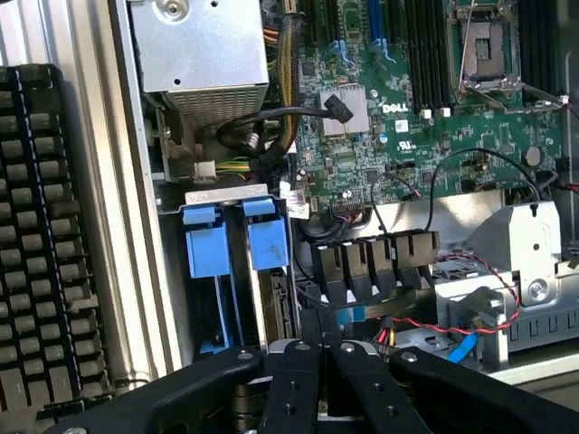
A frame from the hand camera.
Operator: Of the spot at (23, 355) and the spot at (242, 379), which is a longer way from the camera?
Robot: the spot at (23, 355)
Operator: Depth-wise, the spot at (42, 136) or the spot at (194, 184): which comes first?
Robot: the spot at (194, 184)
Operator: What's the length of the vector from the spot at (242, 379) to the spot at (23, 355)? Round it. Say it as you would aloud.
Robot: thirty centimetres
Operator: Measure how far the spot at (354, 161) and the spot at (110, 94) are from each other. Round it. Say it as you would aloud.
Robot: twenty-three centimetres
